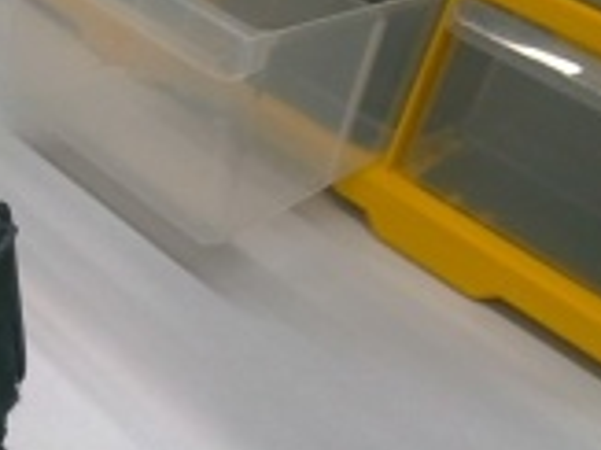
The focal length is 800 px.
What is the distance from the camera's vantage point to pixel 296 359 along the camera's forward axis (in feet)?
0.872

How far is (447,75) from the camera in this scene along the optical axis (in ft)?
1.015

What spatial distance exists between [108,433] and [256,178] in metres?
0.092

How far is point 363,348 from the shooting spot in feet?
0.917

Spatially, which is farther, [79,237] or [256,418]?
[79,237]

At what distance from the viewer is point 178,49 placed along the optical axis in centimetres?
22.8

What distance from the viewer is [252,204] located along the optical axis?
27.5cm

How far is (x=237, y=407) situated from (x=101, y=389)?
40 mm

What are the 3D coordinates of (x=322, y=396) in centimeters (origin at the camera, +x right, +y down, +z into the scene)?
(0.7, 5.4, 25.6)

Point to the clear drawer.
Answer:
(212, 57)

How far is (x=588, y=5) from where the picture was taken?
27.0cm

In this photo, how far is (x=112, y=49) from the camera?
0.259 m

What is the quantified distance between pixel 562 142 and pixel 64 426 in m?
0.193

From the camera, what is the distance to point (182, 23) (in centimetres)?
22.5

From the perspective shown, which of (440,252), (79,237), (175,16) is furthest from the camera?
(440,252)

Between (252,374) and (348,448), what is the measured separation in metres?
0.038

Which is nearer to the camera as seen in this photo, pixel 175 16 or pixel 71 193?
pixel 175 16

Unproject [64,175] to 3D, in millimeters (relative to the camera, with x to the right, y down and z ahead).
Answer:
(-93, -20, 313)
